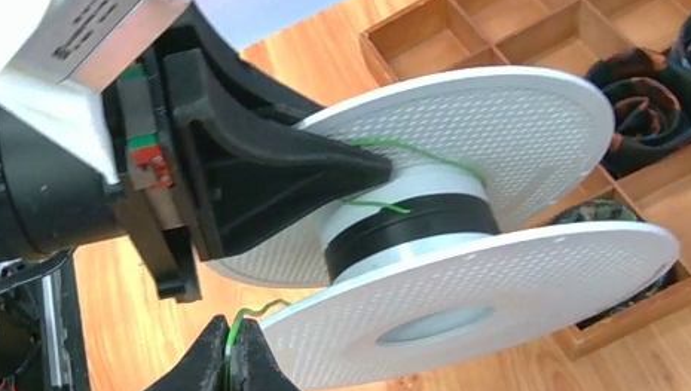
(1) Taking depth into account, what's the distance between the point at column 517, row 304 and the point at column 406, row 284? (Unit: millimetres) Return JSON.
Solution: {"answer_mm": 67}
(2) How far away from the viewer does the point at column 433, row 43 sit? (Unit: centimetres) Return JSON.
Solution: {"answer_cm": 65.9}
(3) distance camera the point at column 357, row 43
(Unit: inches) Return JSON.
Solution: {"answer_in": 27.2}
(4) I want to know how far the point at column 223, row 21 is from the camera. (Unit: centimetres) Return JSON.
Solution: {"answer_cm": 74.6}
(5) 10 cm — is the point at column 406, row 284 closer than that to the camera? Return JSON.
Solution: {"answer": false}
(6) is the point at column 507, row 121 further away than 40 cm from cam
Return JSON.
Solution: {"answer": false}
